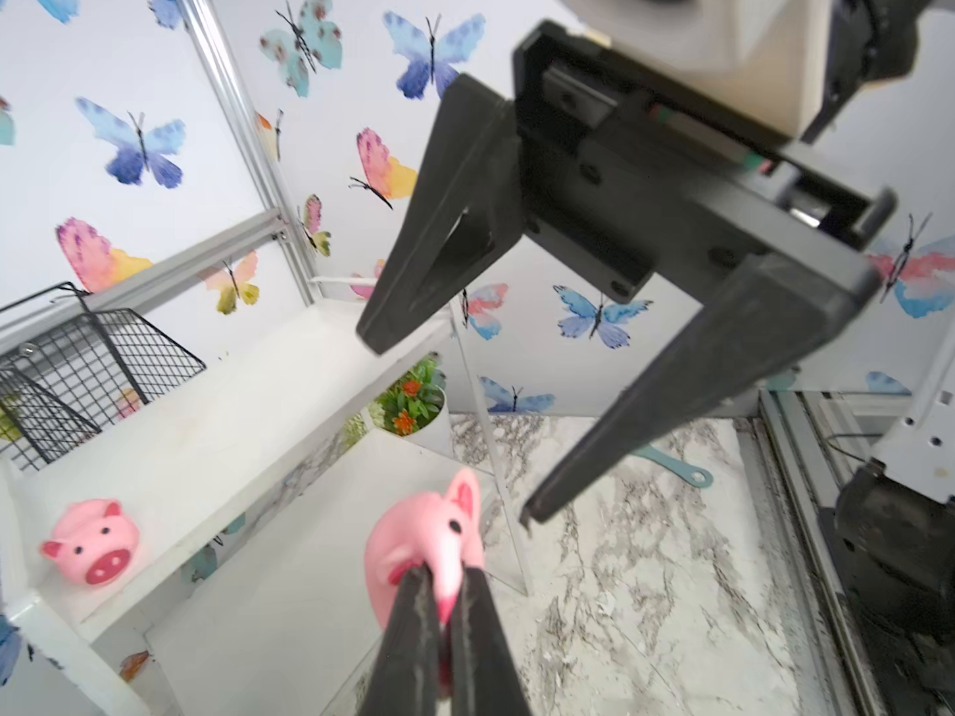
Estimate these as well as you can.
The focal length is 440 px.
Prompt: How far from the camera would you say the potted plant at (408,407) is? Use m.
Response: Approximately 0.622 metres.

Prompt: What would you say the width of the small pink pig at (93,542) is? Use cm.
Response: Approximately 3.8 centimetres.

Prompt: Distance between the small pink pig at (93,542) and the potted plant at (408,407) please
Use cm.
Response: Approximately 43.6 centimetres.

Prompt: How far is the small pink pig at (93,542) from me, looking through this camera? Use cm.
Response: Approximately 20.3 centimetres.

